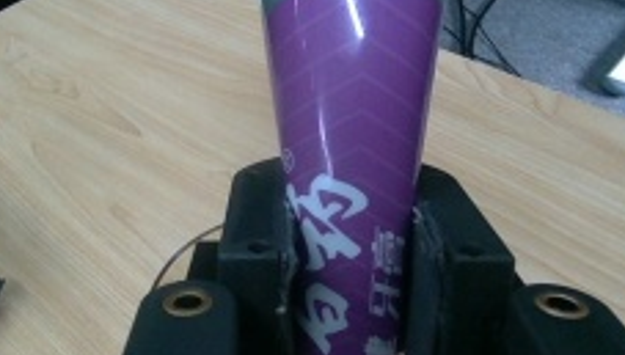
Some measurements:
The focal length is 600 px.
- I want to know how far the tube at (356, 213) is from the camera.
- 3 in
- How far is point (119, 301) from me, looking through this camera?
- 12 in
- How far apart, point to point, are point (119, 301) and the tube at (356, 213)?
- 10 in
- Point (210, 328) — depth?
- 3 in
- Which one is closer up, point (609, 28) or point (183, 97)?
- point (183, 97)
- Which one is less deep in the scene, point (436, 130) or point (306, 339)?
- point (306, 339)
